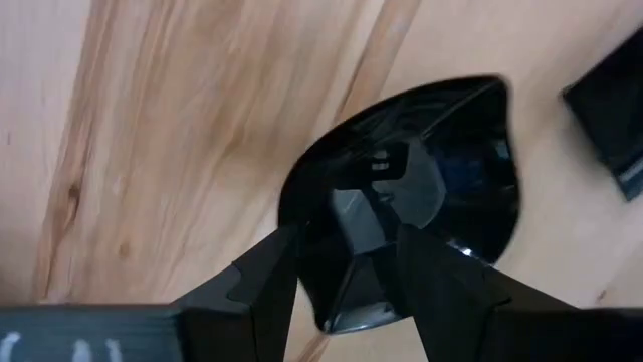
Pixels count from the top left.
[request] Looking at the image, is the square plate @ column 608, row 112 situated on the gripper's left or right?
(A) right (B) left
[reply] (A) right
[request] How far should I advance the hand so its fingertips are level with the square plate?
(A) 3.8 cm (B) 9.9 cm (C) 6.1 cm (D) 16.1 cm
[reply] (A) 3.8 cm
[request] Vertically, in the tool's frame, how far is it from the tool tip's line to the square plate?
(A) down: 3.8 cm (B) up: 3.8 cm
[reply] (B) up: 3.8 cm
